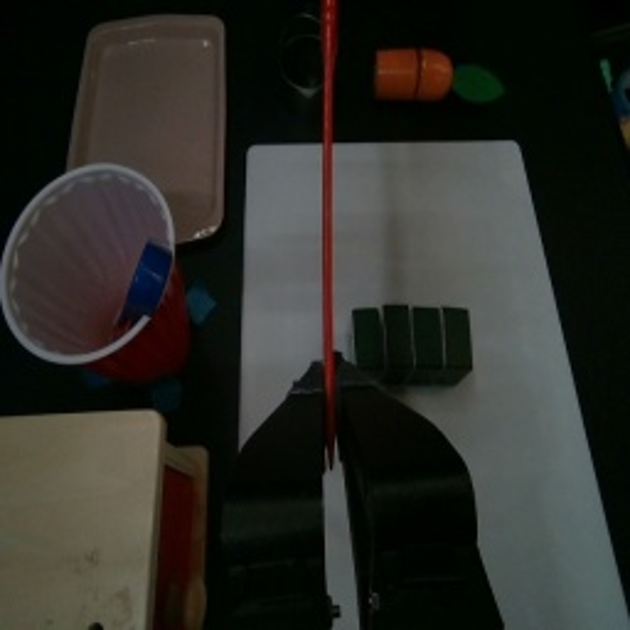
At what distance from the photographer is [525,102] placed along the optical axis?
0.386 metres

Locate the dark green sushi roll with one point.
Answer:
[409, 340]

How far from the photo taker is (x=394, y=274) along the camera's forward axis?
32.2 cm

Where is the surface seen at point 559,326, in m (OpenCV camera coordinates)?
(0.200, 0.006, 0.310)

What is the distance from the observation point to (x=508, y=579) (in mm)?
253

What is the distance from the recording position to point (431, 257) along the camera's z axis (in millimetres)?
327

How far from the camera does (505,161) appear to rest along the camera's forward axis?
1.181 ft

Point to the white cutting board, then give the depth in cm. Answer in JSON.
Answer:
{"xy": [493, 247], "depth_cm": 33.0}

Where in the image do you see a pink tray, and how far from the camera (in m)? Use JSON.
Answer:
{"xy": [146, 89], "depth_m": 0.387}

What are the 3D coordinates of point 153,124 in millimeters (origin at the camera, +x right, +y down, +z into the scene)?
(-161, -142, 373)

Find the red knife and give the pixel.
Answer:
[328,198]

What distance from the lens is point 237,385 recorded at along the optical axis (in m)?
0.297

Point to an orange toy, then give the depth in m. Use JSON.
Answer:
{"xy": [414, 70], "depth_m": 0.356}

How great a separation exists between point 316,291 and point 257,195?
0.092 meters

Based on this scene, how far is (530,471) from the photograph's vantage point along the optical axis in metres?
0.274

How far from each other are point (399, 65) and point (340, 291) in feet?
0.583

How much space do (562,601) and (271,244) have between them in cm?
28.8

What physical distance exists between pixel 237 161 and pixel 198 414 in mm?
184

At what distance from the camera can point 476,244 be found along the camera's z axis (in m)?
0.331

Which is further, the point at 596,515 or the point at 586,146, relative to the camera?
the point at 586,146

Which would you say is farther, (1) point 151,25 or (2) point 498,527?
(1) point 151,25
